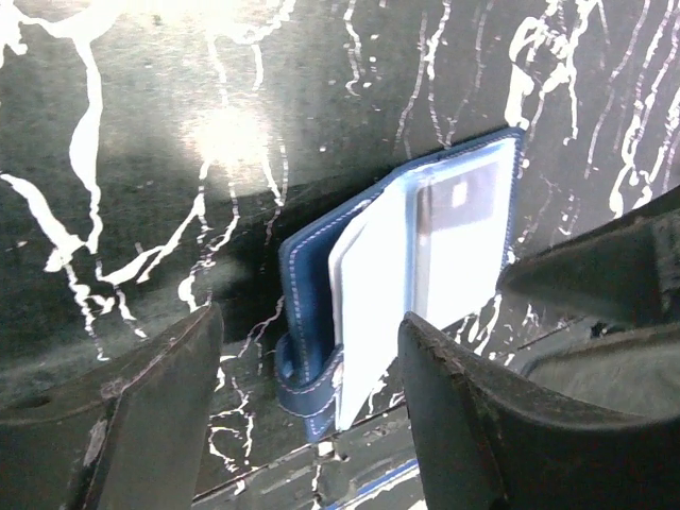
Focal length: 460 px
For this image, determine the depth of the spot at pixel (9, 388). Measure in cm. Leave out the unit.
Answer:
14.3
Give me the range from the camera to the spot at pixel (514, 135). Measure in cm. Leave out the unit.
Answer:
23.7
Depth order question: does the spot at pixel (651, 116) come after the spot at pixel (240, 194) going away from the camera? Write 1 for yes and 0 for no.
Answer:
1
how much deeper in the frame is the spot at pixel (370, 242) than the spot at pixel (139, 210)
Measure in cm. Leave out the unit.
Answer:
3.9
